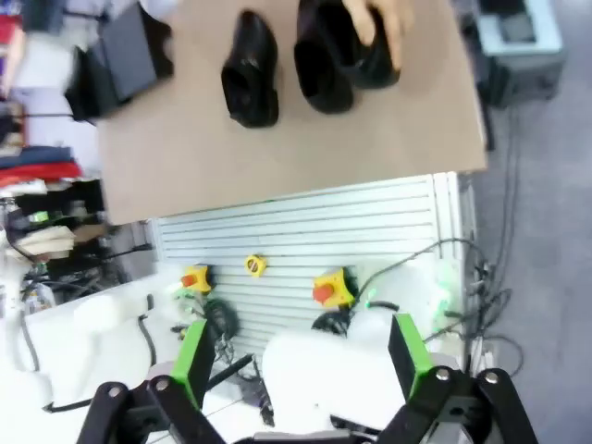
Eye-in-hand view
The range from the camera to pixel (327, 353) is 409 mm.
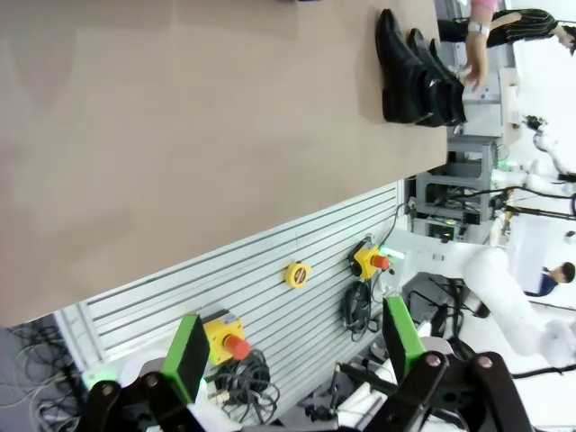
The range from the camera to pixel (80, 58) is 271 mm.
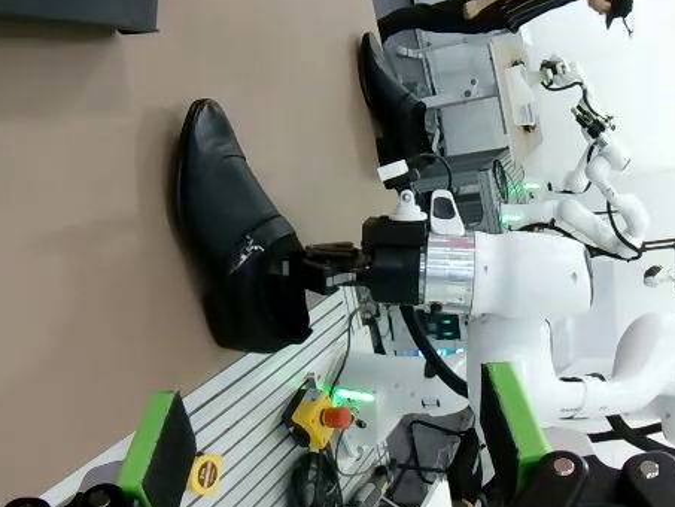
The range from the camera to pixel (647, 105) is 3476 mm.
